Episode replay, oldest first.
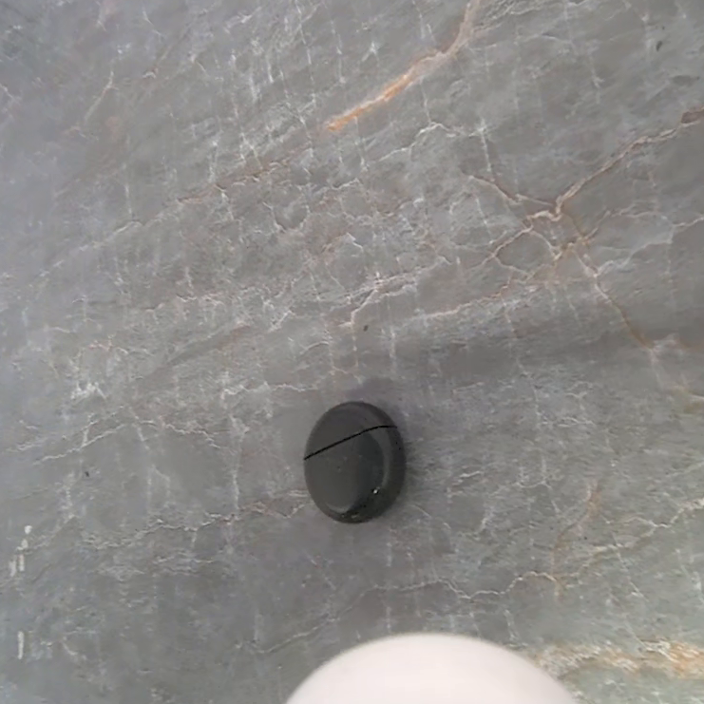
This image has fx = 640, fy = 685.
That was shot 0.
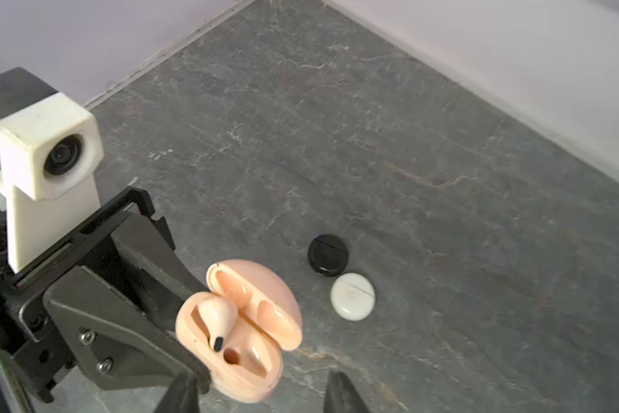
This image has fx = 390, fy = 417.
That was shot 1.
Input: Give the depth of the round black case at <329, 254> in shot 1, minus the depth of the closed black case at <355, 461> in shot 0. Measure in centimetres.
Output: 20
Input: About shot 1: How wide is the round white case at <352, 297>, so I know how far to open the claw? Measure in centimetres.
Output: 5
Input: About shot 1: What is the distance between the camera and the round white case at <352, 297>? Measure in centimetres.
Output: 44
